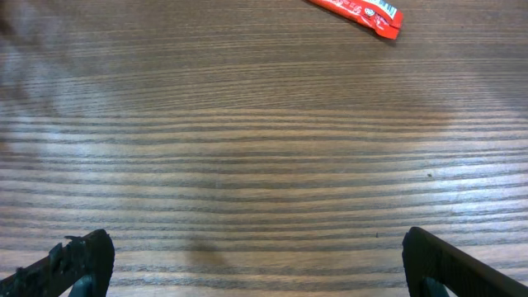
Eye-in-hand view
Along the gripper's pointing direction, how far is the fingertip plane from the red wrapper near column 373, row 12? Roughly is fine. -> ~16 cm
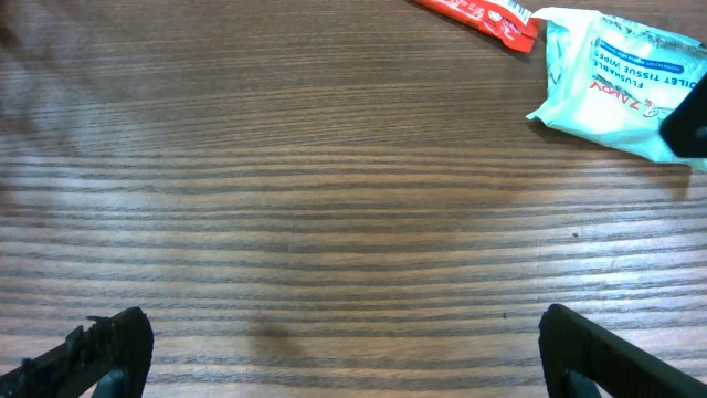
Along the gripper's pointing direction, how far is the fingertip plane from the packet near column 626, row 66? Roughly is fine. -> ~13 cm
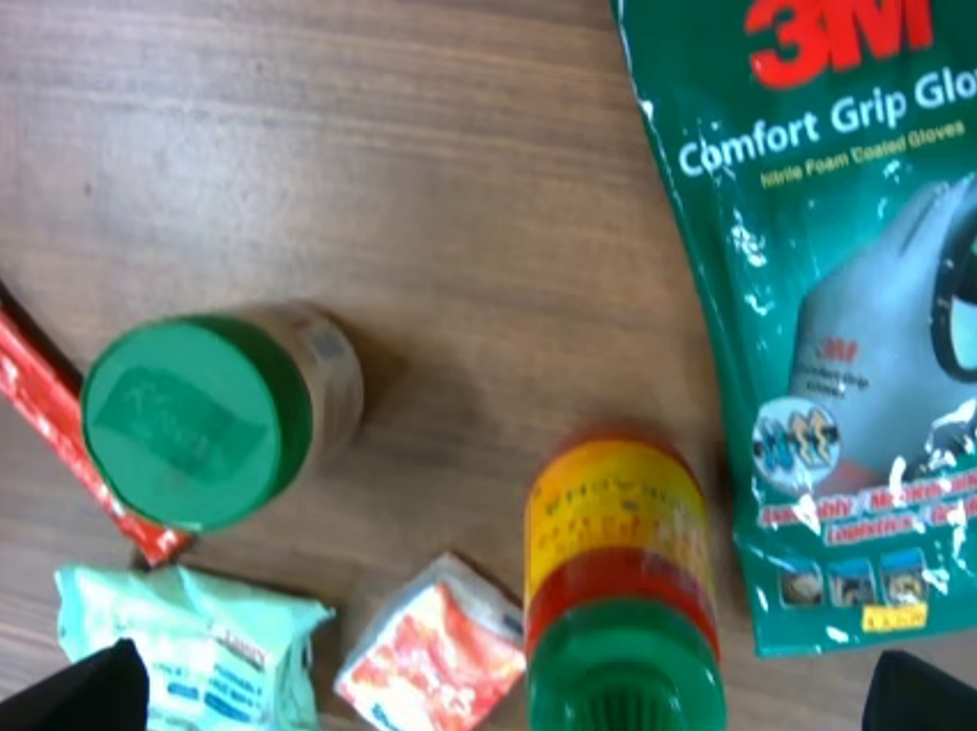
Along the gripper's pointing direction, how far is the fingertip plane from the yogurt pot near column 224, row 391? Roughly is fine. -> ~13 cm
